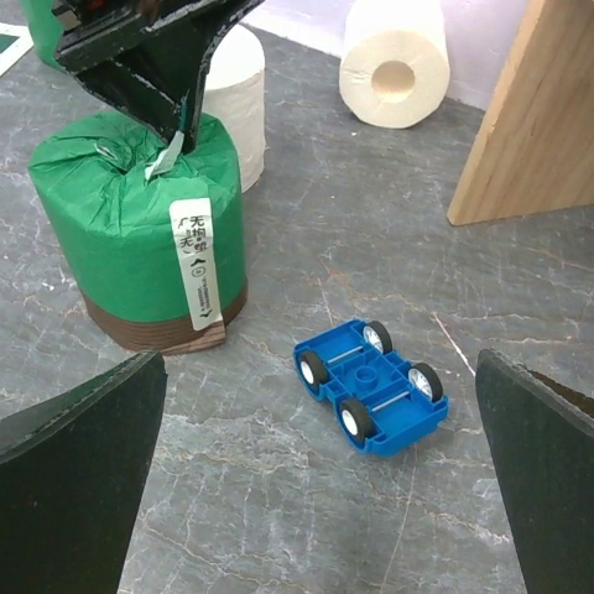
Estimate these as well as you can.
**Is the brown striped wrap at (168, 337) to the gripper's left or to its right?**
Left.

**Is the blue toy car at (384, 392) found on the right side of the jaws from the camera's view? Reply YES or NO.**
YES.

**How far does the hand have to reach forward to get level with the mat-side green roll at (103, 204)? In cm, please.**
Around 12.4 cm.

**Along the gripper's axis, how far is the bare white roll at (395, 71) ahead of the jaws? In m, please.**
Around 0.392 m.

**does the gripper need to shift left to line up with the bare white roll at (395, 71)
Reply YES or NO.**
NO.

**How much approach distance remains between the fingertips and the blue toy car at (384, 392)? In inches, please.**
Around 2.9 in.

